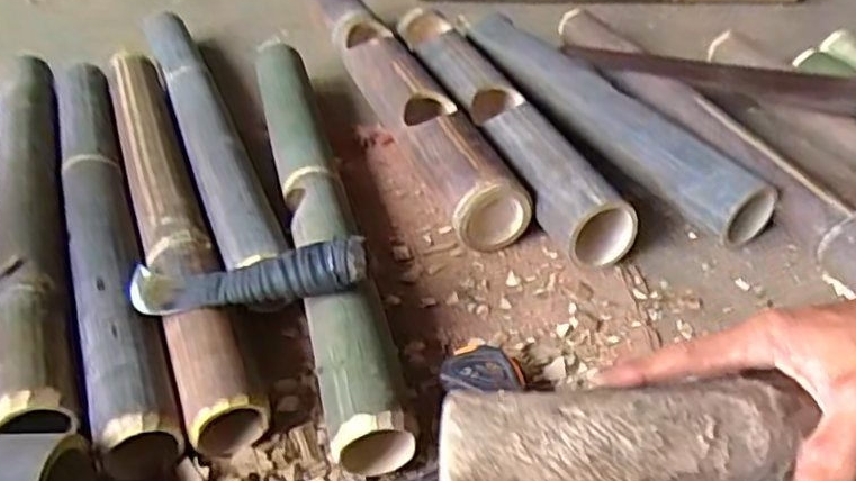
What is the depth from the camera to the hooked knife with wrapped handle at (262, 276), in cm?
60.6
